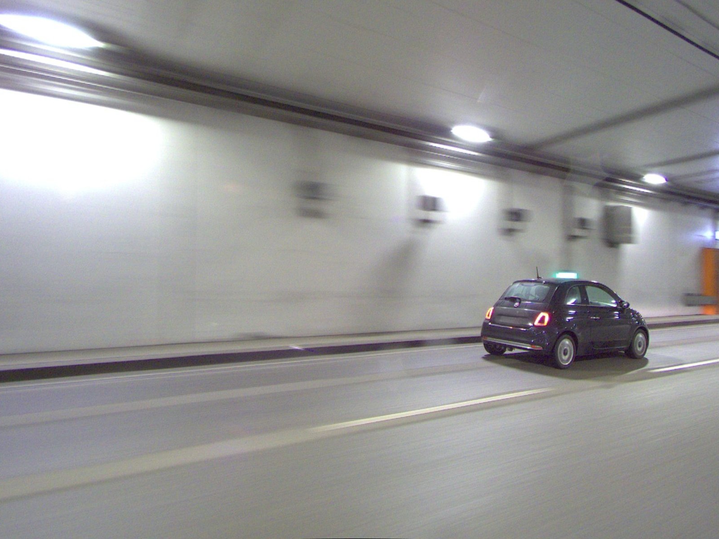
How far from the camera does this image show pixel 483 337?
7087mm

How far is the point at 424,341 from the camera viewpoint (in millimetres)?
8720

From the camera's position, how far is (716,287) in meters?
18.6

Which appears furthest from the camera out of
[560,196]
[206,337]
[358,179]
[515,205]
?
[560,196]

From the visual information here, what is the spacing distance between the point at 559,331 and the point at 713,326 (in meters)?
9.02

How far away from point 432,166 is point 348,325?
4489 mm

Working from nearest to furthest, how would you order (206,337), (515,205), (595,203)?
(206,337) < (515,205) < (595,203)

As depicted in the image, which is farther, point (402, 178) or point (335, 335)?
point (402, 178)

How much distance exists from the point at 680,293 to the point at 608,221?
5.95 metres

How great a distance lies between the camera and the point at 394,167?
10582 millimetres

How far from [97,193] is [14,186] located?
1114 millimetres

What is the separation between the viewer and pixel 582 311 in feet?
24.8

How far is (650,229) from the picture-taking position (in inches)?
656

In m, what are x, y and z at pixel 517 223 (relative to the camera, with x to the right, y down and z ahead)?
(4.38, -1.23, 12.23)

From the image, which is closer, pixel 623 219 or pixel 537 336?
pixel 537 336

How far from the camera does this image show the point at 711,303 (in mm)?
18317

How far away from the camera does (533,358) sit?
707 centimetres

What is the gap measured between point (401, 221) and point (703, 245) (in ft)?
50.1

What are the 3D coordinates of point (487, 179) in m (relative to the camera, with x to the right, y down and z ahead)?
(3.55, -2.38, 12.23)

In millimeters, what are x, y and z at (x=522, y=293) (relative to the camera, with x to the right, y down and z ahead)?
(2602, 366, 7065)

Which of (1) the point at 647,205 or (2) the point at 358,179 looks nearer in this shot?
(2) the point at 358,179

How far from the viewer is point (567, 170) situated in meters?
13.8

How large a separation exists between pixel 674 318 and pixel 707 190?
24.6 feet
